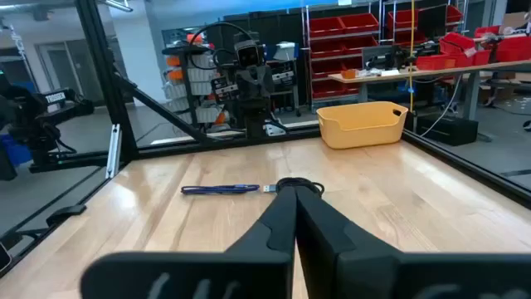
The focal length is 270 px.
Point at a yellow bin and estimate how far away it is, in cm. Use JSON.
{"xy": [357, 117], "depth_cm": 72.6}
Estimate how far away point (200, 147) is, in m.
0.742
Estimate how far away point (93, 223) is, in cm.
45.5
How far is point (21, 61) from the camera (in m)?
3.271
